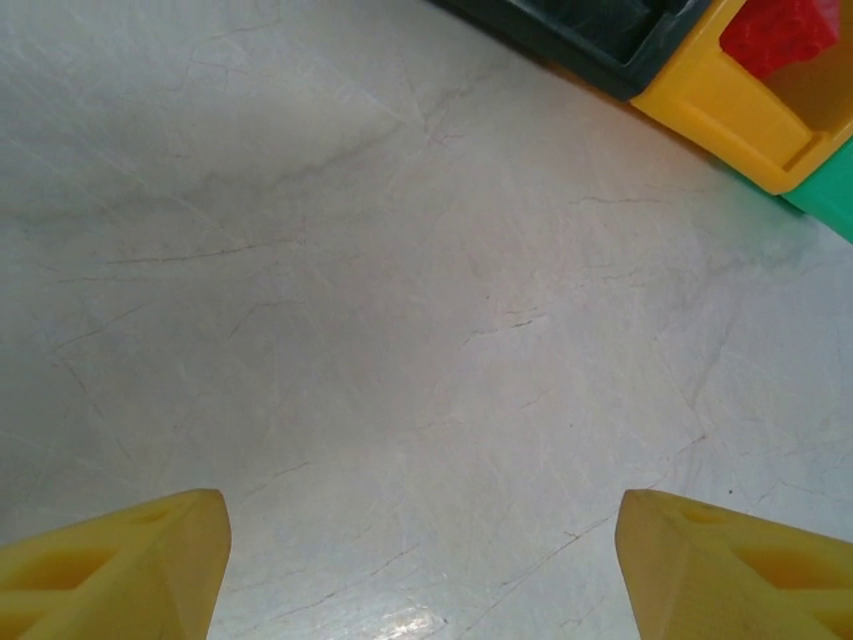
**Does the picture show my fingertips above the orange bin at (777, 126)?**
No

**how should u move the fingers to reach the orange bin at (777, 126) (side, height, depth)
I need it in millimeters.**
Right by 148 millimetres, then up by 51 millimetres, then forward by 160 millimetres

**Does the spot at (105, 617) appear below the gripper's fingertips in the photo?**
Yes

